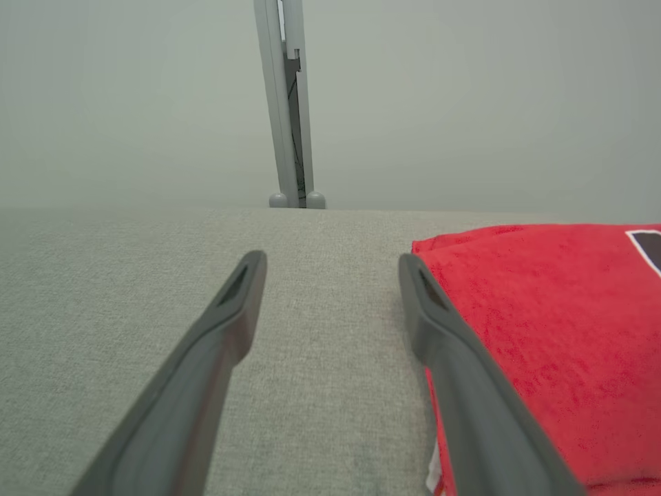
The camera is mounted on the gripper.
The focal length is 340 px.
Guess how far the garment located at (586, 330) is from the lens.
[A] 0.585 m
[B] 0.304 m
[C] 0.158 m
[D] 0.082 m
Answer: [C]
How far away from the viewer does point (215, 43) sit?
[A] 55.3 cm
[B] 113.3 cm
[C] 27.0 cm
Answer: [A]
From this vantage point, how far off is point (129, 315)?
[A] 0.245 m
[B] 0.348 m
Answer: [A]
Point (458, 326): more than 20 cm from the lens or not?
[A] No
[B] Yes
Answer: [A]
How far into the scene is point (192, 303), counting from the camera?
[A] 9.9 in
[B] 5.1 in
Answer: [A]
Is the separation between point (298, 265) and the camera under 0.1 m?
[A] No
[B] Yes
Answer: [A]
